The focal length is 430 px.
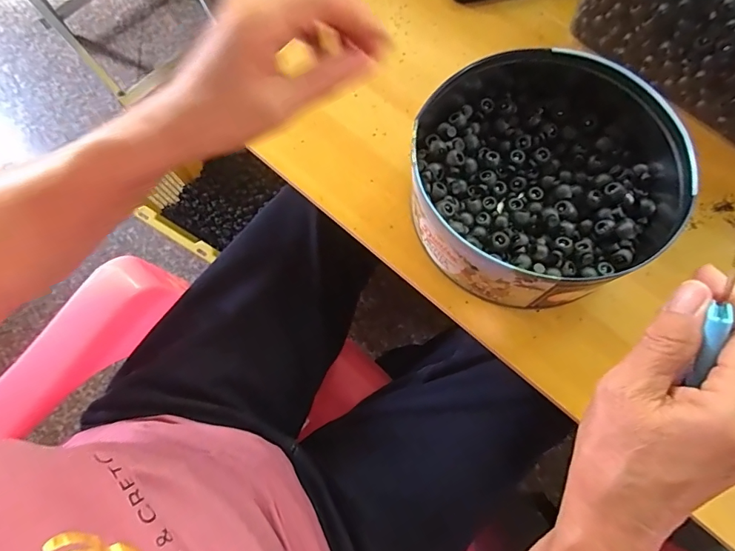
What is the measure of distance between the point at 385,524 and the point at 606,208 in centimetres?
34.0

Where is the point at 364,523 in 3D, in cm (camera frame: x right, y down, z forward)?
(-0.2, 23.1, 40.0)

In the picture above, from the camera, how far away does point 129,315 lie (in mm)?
416

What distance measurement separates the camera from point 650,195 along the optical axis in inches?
13.45

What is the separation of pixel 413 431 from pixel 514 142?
29.3 centimetres

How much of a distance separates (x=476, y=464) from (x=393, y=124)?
33.1cm

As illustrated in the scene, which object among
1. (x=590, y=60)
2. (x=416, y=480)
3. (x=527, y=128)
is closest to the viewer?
(x=590, y=60)

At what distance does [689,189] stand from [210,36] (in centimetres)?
32.2

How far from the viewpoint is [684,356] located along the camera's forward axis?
202 mm

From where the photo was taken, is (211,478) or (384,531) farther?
(384,531)

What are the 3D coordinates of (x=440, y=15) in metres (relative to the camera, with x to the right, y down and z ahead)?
(0.074, -0.263, 0.434)

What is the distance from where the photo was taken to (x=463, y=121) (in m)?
0.362

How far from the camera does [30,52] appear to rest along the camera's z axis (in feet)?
3.587

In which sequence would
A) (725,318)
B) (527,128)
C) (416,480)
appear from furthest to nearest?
(416,480)
(527,128)
(725,318)

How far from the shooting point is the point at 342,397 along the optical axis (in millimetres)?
603

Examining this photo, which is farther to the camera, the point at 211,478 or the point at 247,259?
the point at 247,259

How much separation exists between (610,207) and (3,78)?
1413 mm

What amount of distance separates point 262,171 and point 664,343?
752mm

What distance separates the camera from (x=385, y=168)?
39.3 centimetres

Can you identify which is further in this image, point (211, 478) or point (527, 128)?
point (527, 128)

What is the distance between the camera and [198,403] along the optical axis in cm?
43.5

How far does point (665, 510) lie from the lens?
7.68 inches

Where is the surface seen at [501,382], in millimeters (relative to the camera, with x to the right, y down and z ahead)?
(135, 108, 433)
